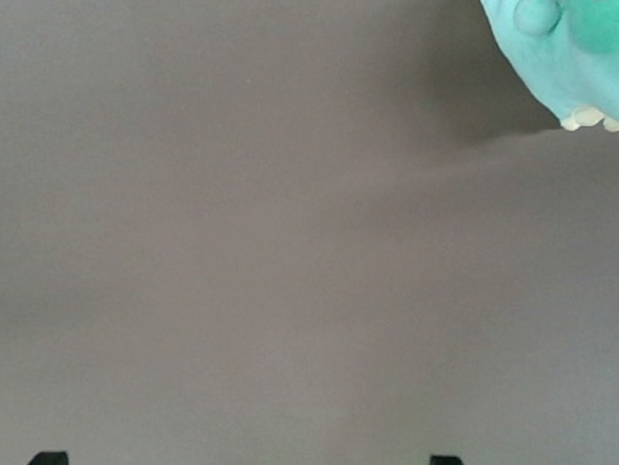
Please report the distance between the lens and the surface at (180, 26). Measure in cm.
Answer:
Approximately 44.6 cm.
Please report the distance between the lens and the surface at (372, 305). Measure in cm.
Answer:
Approximately 55.4 cm.
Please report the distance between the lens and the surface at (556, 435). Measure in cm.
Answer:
Approximately 63.8 cm.
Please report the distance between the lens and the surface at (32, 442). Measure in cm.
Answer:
Approximately 58.5 cm.
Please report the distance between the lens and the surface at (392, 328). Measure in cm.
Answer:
Approximately 56.6 cm.
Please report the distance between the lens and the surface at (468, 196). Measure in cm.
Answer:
Approximately 51.9 cm.
